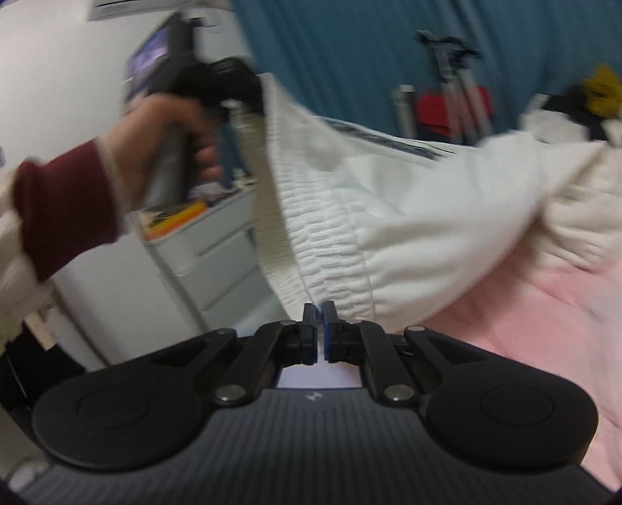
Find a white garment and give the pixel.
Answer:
(408, 218)

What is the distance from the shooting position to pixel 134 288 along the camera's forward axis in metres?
1.186

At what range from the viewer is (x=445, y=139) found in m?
1.367

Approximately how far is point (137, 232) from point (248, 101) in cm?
121.0

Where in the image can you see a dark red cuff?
(65, 210)

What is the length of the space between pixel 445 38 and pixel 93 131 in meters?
1.665

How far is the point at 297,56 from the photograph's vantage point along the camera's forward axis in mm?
1637

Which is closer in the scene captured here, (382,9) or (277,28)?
(382,9)

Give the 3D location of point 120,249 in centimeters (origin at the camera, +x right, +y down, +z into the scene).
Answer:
(-93.1, 2.1, 114.1)

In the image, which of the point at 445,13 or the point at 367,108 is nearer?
the point at 445,13

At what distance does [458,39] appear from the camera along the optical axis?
81.2 centimetres

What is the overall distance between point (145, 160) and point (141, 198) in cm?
3.5

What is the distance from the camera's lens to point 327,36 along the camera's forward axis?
1445mm

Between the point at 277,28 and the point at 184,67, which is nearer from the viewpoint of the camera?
the point at 184,67

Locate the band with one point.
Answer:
[311, 218]

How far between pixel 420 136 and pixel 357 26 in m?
0.859

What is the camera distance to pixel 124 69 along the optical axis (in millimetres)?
1102

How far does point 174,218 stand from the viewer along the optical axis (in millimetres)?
1108

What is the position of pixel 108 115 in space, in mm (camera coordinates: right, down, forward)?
(-1065, -657, 1085)

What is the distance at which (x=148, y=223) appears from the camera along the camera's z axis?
110.0 centimetres

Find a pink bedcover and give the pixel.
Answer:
[525, 330]
